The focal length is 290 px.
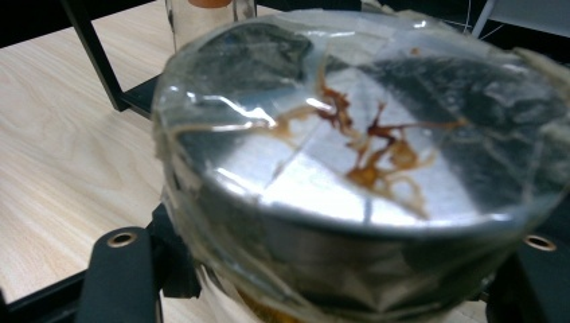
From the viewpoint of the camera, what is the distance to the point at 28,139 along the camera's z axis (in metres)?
0.237

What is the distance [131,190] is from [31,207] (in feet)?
0.202

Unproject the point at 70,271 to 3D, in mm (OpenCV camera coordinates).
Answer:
(-120, 62, 163)

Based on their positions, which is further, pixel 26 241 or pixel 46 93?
pixel 46 93

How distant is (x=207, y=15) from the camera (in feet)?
0.555

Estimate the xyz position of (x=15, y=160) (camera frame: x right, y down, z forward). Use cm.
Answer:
(-20.4, 0.0, 22.0)

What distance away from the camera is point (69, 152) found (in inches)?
8.96

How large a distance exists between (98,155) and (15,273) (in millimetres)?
93

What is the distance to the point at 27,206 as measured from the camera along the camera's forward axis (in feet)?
0.630

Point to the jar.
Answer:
(350,175)

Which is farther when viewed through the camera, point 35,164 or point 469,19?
point 469,19

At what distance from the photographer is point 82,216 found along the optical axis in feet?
0.616

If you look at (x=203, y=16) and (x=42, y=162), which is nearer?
(x=203, y=16)

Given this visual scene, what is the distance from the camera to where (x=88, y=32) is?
21.5 cm

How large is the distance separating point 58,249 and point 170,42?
0.281 metres

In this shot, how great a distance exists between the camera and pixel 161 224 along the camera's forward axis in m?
0.077

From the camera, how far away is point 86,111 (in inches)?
10.43

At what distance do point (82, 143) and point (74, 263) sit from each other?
0.359 ft
